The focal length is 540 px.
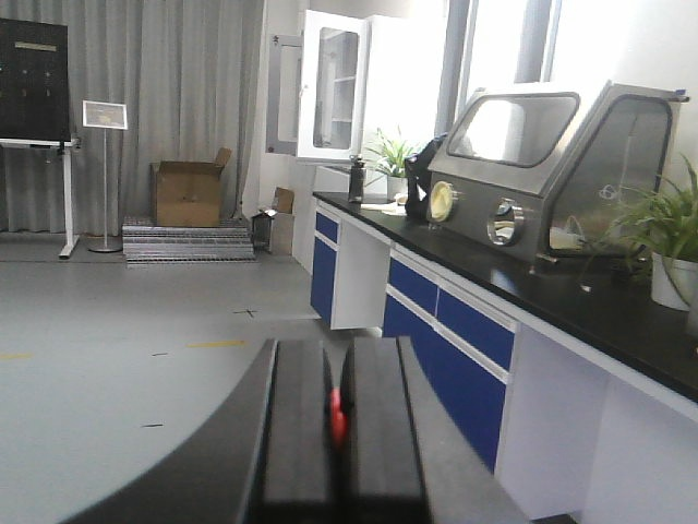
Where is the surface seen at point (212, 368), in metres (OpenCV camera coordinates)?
(-0.566, 0.587, 2.420)

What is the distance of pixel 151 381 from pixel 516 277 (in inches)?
61.42

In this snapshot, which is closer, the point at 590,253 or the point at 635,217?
the point at 635,217

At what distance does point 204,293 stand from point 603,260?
248.8 centimetres

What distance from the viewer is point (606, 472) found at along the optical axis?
57.84 inches

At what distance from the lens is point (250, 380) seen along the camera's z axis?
10.2 centimetres

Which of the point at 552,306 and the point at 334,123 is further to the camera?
the point at 334,123

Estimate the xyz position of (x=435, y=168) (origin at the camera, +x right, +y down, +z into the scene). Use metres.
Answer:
(0.371, -0.263, 2.047)

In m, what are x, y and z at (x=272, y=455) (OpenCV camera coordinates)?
(-0.010, 0.034, 0.085)

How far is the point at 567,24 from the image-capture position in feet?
8.424

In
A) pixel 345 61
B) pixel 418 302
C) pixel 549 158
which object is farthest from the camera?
pixel 345 61

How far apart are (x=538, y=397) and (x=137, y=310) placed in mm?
2321

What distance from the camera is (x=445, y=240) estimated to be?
1941 millimetres

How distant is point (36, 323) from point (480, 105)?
2381 millimetres

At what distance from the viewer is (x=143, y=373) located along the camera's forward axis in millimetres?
2318

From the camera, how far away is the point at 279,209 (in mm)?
4590

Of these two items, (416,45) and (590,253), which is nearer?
(590,253)

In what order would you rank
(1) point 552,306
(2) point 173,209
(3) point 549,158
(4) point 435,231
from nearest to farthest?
(1) point 552,306 < (3) point 549,158 < (4) point 435,231 < (2) point 173,209

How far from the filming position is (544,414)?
56.85 inches

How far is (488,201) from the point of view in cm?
177.1

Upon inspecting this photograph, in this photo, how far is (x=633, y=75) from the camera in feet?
5.986

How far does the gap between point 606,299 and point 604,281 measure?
182 millimetres

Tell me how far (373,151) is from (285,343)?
2.903 m
